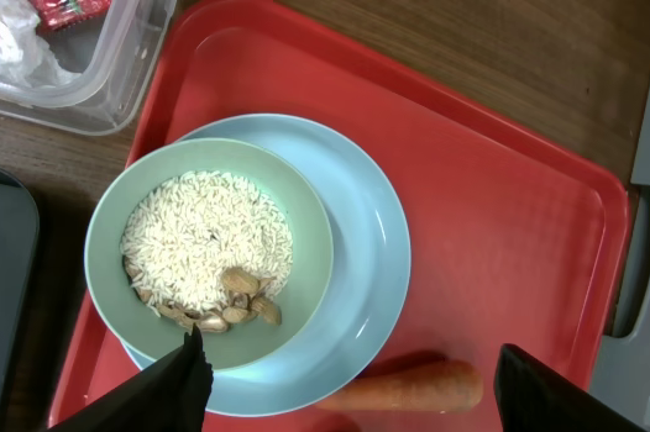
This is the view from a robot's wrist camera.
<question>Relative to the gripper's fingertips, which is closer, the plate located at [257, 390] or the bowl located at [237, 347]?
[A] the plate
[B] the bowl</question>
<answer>[B]</answer>
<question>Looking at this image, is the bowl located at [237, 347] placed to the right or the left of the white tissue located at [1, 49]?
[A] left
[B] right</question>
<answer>[B]</answer>
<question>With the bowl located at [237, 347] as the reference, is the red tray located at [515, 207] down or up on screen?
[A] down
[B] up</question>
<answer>[B]</answer>
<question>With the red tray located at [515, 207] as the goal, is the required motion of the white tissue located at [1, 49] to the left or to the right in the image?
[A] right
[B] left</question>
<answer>[A]</answer>
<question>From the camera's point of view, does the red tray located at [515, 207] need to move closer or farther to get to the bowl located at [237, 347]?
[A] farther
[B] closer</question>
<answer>[B]</answer>
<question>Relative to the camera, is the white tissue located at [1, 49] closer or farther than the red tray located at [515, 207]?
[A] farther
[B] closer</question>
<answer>[B]</answer>
